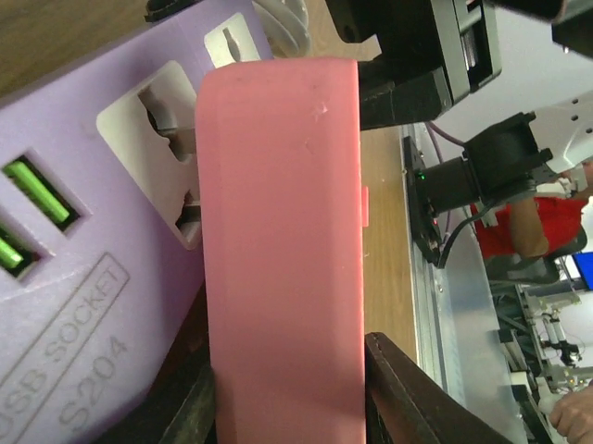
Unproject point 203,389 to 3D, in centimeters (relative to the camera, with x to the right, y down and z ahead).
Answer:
(-1.7, 3.0, 6.6)

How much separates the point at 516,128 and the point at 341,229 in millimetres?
406

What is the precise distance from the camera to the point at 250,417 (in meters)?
0.072

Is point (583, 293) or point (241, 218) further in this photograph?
point (583, 293)

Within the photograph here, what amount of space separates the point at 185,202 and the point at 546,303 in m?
4.621

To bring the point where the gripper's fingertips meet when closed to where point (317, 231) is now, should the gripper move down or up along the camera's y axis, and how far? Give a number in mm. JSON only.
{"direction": "up", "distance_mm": 33}

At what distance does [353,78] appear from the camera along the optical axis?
0.219 ft

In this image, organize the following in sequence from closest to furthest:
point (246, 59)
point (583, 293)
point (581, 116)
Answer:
point (246, 59) < point (581, 116) < point (583, 293)

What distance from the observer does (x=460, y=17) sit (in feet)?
0.400

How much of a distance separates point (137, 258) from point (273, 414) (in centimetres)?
4.2

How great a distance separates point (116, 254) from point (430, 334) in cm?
34.3

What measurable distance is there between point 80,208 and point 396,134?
0.492m

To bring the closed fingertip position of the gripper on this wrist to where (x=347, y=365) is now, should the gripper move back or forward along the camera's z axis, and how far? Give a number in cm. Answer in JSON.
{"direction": "back", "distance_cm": 2.4}

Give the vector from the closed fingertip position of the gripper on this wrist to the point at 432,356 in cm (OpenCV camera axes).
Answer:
(12.7, 8.8, 24.1)

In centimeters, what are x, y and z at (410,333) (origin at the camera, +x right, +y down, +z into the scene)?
(9.6, 9.0, 30.4)

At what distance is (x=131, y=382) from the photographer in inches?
2.59

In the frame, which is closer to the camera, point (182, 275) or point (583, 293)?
point (182, 275)

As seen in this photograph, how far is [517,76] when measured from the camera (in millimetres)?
657

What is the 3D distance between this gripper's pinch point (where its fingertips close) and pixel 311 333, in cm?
2.9

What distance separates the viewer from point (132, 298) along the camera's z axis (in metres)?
0.071

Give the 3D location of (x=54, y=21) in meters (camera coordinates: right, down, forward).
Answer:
(-0.074, -0.063, 0.110)

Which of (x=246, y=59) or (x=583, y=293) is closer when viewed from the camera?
(x=246, y=59)

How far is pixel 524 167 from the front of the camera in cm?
37.9

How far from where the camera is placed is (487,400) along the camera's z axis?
485 millimetres

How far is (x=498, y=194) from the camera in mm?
407

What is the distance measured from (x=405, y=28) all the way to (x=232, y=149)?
102 mm

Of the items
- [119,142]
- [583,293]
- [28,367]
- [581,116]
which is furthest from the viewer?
[583,293]
